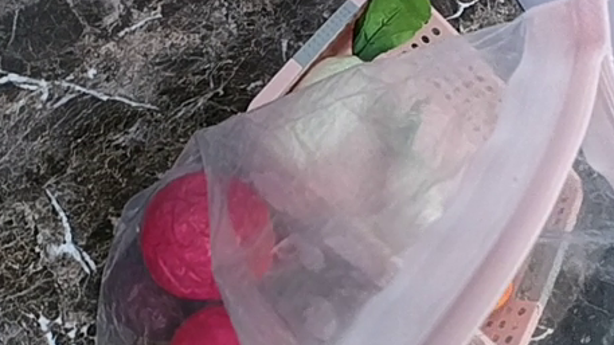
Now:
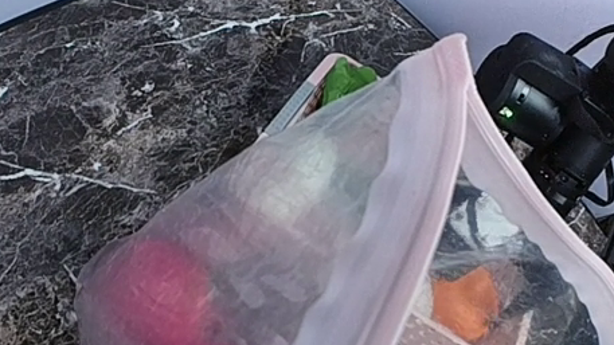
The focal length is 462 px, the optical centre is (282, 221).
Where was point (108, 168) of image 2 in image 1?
[104, 76]
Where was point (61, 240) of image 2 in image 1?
[44, 161]
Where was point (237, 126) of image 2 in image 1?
[259, 36]
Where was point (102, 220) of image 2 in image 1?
[93, 139]
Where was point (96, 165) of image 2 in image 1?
[90, 72]
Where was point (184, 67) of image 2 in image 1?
out of view
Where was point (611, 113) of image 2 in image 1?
moved
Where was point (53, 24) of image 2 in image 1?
out of view
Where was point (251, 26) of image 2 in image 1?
out of view
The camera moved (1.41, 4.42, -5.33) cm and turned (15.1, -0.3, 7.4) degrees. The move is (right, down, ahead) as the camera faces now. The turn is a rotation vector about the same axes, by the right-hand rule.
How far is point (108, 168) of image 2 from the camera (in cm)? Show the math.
In image 1: (104, 76)
Lens distortion: too large to triangulate
Estimated depth ~ 40.7 cm
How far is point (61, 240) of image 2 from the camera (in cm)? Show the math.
In image 1: (44, 161)
Lens distortion: too large to triangulate
Estimated depth ~ 36.6 cm
